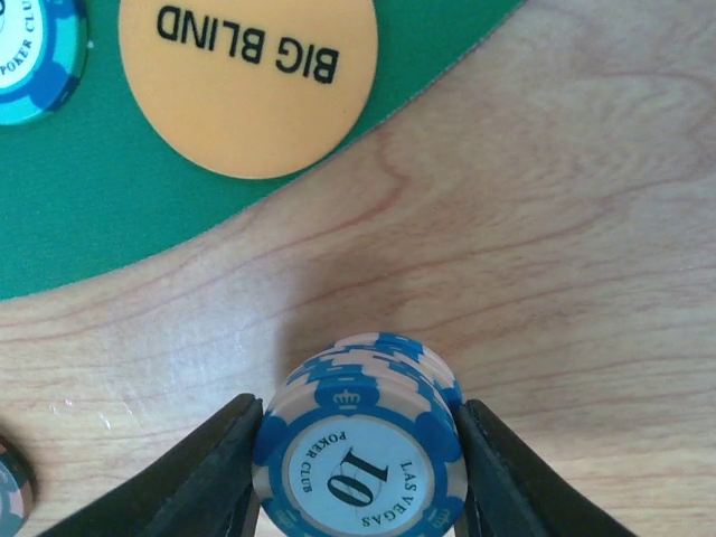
The spot at pixel [263, 227] appears at a camera distance of ten centimetres.
The spot at pixel [376, 54] lies at roughly eight centimetres from the camera.
The distance separating the spot at pixel [263, 227] and the spot at pixel [687, 356] is roughly ten centimetres.
The camera depth at the spot at pixel [670, 165] is eight centimetres.
The camera sees the spot at pixel [47, 264] at a depth of ten centimetres.
The camera is separated from the spot at pixel [115, 278] by ten centimetres.
